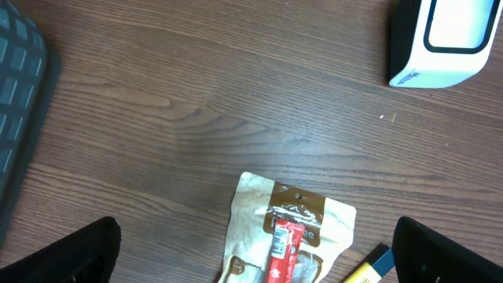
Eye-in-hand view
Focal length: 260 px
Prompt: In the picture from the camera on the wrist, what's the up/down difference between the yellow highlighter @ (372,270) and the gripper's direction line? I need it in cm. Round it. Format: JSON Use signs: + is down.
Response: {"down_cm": 21}

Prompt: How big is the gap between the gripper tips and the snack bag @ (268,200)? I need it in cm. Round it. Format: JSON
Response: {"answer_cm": 22}

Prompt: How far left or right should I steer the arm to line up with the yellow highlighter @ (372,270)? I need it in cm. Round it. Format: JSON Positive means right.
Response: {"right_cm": 15}

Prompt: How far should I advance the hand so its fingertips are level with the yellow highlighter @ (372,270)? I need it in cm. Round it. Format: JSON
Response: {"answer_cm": 14}

